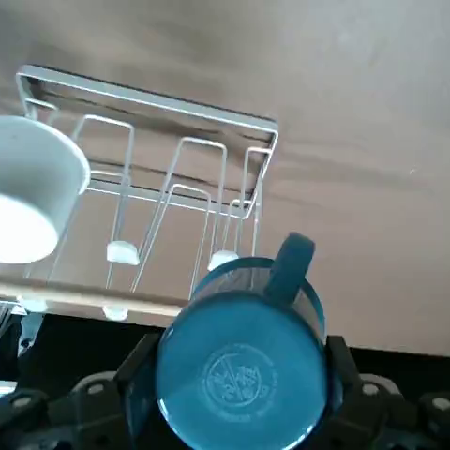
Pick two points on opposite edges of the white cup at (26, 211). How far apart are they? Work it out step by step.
Actual span ~ 9.2 cm
Endpoints: (26, 118), (26, 262)
Span in the image = 262 - 118 = 144 px
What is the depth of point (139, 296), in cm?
27.1
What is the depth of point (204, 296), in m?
0.136
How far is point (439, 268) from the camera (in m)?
0.555
